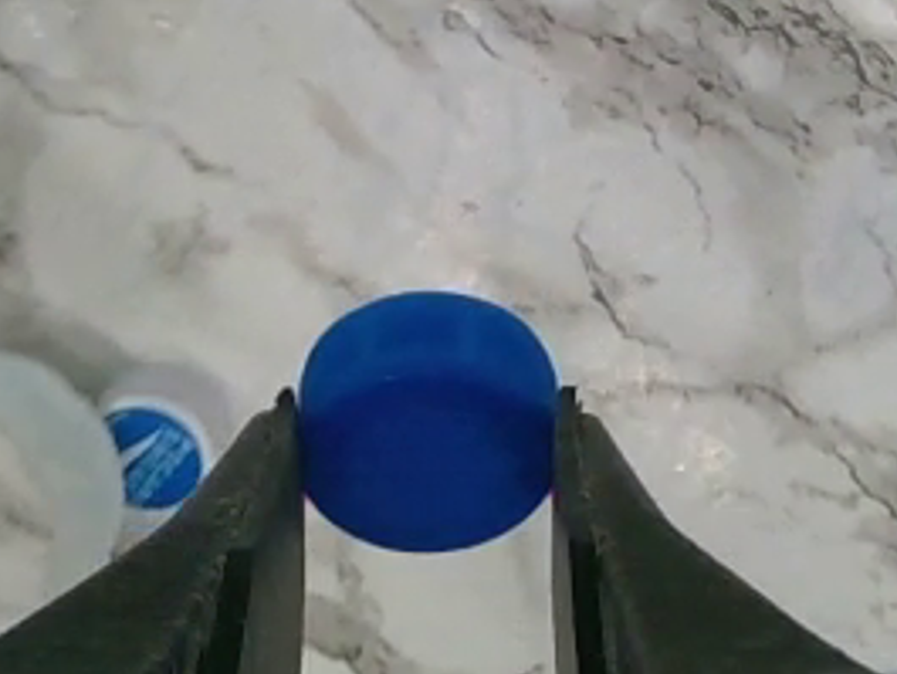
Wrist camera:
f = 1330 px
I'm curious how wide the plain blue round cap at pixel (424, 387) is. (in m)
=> roughly 0.027 metres
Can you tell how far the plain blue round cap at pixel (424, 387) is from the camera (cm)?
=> Close to 13.9 centimetres.
